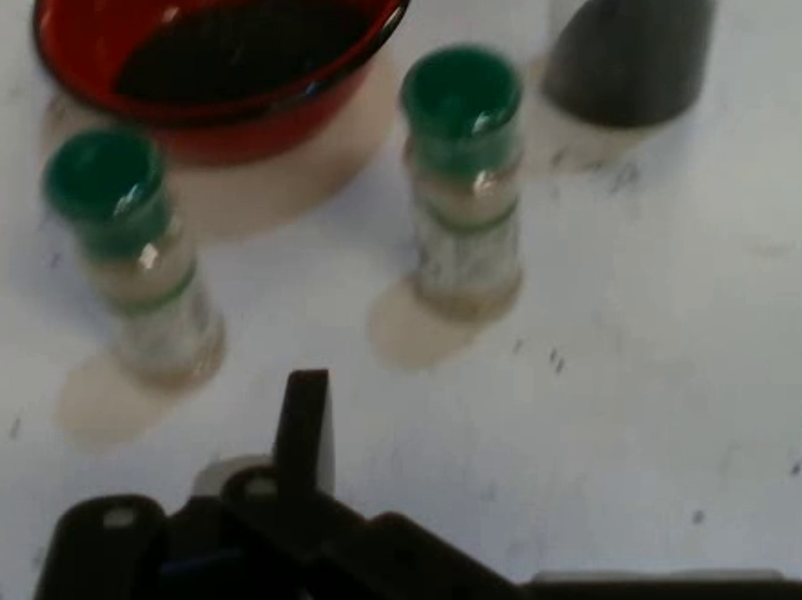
**Determine whether the jar @ (104,187) is wider than 16 mm. Answer yes or no.**
yes

**How far away does the jar @ (104,187) sit from the point where this was shot? Tell me briefly.**
The jar @ (104,187) is at a depth of 313 mm.

